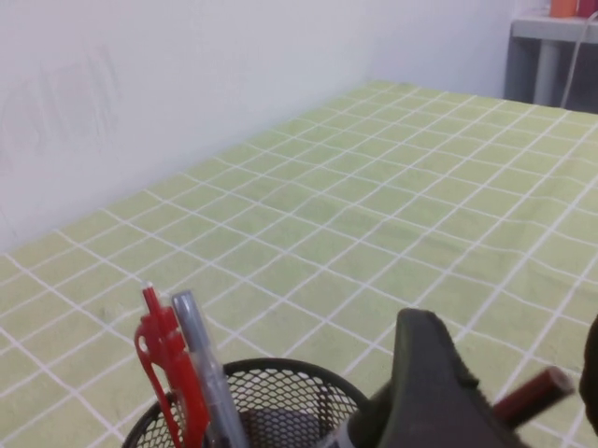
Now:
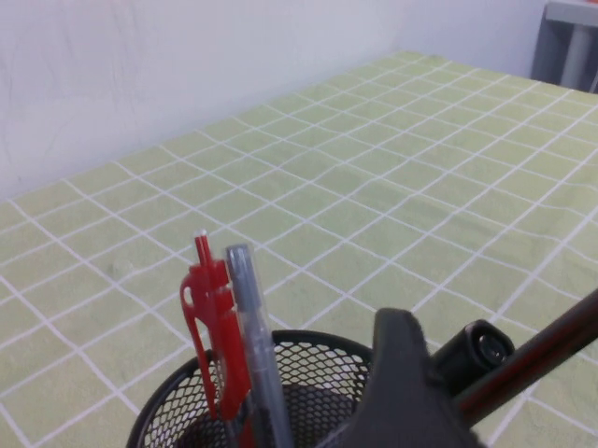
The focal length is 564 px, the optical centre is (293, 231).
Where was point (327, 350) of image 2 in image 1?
[291, 374]
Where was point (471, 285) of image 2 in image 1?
[441, 301]
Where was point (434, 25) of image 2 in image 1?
[403, 53]
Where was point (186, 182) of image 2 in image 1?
[171, 223]
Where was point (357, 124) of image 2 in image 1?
[332, 155]
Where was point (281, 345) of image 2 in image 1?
[250, 373]
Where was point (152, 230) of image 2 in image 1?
[141, 272]
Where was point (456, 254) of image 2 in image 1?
[427, 273]
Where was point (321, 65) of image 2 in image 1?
[297, 101]
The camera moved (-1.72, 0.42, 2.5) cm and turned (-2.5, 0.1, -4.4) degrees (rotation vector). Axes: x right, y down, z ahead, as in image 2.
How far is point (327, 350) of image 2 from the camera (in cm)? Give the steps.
In image 1: (291, 374)
Lens distortion: small
With the camera's turn undone = (291, 374) rotated by (2.5, -0.1, 4.4) degrees = (280, 348)
Parallax in x = 280 − 327 = -47 px
Pixels from centre = 280 − 293 = -13 px
Depth = (focal length × move right − pixels from centre × move ahead) / parallax = (564 × (-1.72) − (-13) × 2.5) / (-47) = (-970.08 − (-32.5)) / (-47) = -937.58 / (-47) = 19.9 cm
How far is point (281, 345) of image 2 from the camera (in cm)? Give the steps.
In image 1: (250, 373)
Lens distortion: small
With the camera's turn undone = (250, 373) rotated by (2.5, -0.1, 4.4) degrees = (240, 343)
Parallax in x = 240 − 281 = -41 px
Pixels from centre = 240 − 293 = -53 px
Depth = (focal length × move right − pixels from centre × move ahead) / parallax = (564 × (-1.72) − (-53) × 2.5) / (-41) = (-970.08 − (-132.5)) / (-41) = -837.58 / (-41) = 20.4 cm
